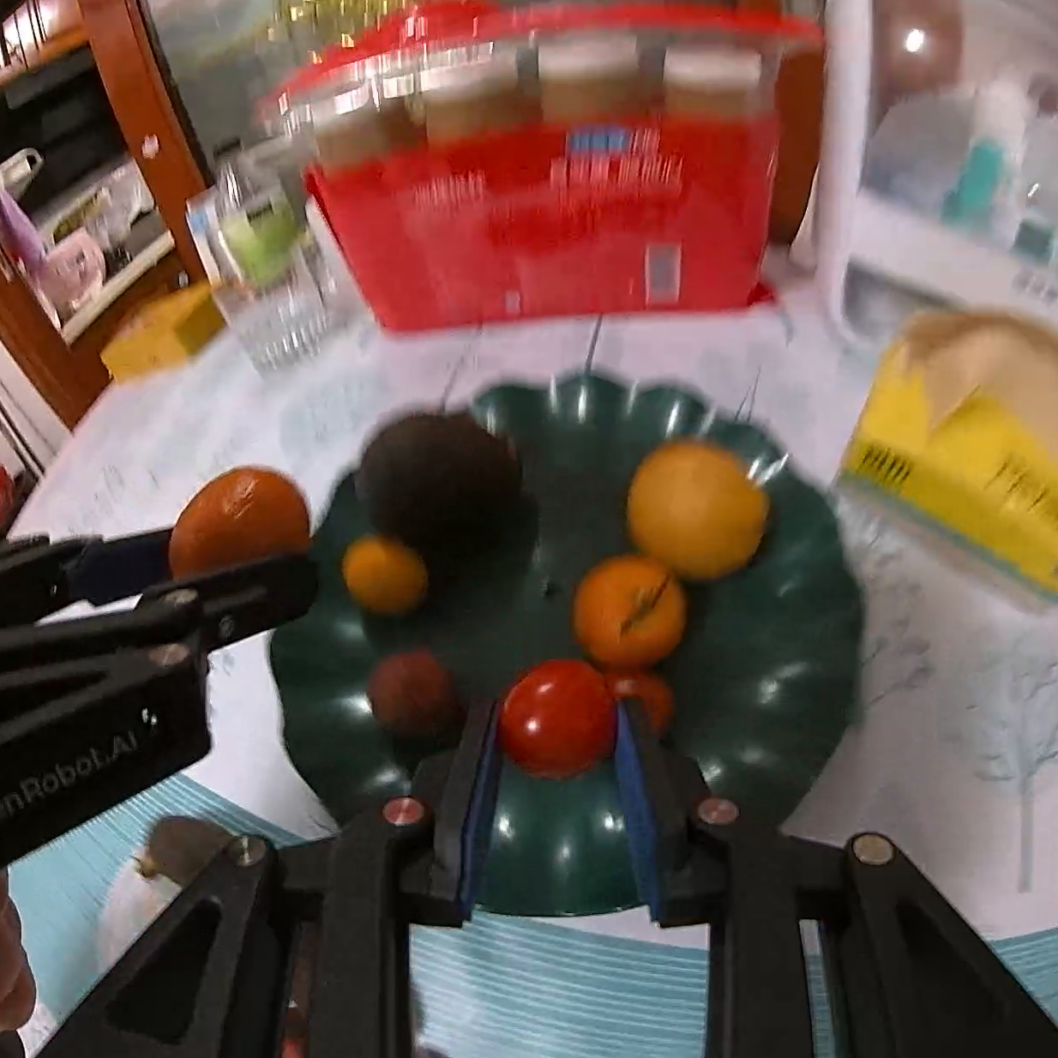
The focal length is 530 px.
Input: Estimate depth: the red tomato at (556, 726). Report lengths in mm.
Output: 106 millimeters.
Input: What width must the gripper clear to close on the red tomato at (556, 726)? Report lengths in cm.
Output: 2.5 centimeters.
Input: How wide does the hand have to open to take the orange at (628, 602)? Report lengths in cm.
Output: 4.0 centimeters.
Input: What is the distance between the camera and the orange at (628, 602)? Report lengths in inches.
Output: 6.8 inches.
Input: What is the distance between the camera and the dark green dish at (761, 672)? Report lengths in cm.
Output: 18.3 centimeters.
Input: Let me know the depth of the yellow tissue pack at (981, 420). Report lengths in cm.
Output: 16.4 centimeters.
